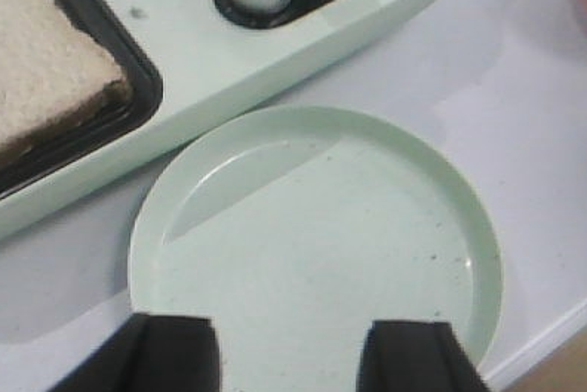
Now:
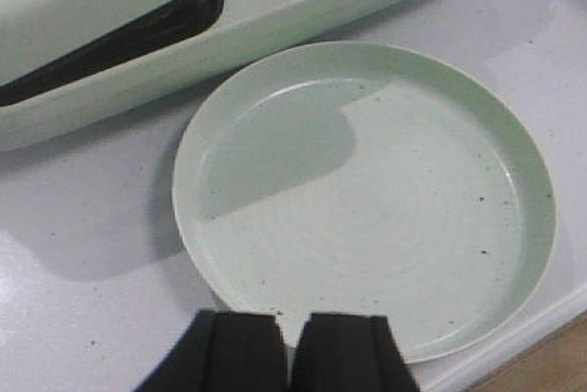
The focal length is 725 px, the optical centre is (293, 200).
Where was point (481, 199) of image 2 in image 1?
[433, 258]
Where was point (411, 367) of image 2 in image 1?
out of view
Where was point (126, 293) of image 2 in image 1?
hidden
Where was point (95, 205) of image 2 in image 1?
[58, 294]
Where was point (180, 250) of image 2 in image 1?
hidden
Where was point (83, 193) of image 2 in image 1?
[46, 282]
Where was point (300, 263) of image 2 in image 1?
[257, 341]
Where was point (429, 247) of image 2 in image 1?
[381, 313]
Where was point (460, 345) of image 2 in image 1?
out of view
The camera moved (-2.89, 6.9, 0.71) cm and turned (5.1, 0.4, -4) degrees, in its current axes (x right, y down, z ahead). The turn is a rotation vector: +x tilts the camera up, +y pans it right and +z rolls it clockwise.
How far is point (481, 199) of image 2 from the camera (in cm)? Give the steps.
In image 1: (433, 258)
Lens distortion: small
Without the rotation = (433, 258) rotated by (-5.1, -0.4, 4) degrees = (423, 333)
Disparity in y = 333 - 199 = 134 px
Pixels from centre = 333 - 200 = 133 px
Depth = (focal length * move down - pixels from centre * move ahead) / disparity = (725 * 6.9 - 133 * 0.71) / 134 = (5002.5 - 94.43) / 134 = 4908.07 / 134 = 36.6 cm
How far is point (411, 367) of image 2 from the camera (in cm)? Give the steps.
In image 1: out of view, so can't triangulate
Depth ≈ 32.0 cm
